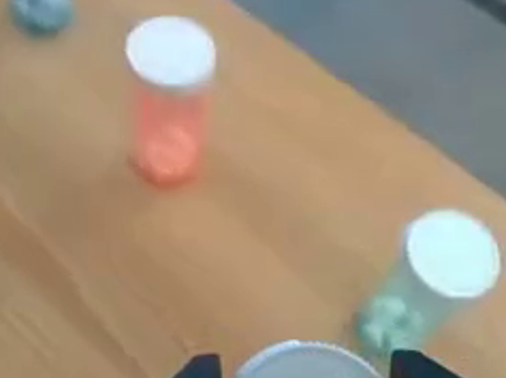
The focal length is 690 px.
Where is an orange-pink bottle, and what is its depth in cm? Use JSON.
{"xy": [174, 56], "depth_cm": 20.4}
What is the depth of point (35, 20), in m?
0.275
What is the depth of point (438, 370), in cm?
9.6
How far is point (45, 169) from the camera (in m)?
0.258
